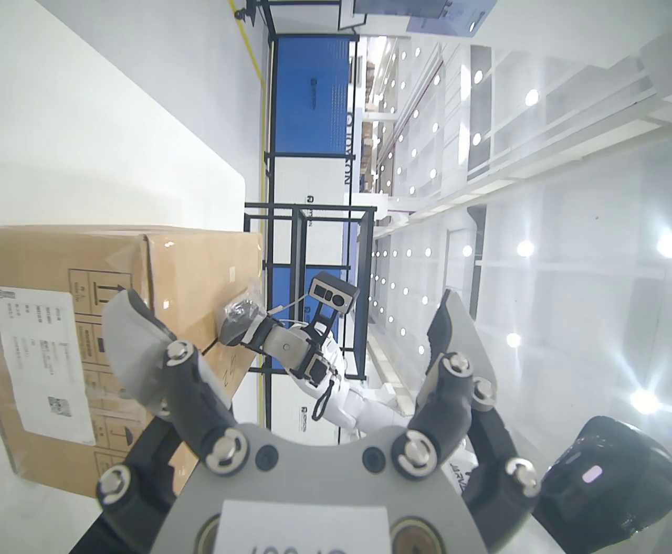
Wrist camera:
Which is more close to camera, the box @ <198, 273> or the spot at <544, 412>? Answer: the box @ <198, 273>
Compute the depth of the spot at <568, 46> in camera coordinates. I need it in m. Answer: 2.354m
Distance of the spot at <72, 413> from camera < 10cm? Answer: no
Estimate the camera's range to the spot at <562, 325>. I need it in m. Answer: 4.128m
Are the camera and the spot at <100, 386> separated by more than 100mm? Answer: yes
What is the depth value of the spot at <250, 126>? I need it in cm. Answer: 264.6cm
